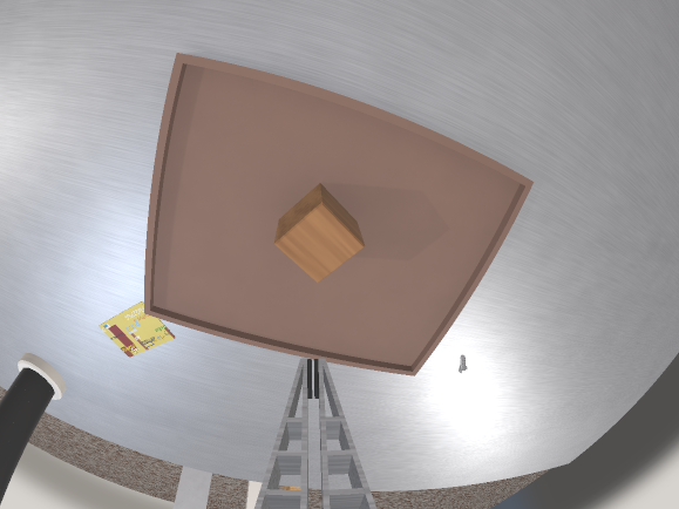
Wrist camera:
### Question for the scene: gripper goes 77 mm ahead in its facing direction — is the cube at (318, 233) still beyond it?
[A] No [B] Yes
[B] Yes

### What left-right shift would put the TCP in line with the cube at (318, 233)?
right 5 mm

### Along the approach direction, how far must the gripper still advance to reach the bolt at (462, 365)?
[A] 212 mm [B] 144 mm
[B] 144 mm

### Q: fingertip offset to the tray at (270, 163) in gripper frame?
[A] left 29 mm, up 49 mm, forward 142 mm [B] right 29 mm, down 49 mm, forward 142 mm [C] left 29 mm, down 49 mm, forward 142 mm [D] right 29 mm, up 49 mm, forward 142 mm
[A] left 29 mm, up 49 mm, forward 142 mm

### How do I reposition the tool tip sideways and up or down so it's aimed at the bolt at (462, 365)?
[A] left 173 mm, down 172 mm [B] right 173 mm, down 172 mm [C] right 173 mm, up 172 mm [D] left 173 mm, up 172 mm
[B] right 173 mm, down 172 mm

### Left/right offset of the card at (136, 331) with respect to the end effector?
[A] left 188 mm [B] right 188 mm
[A] left 188 mm

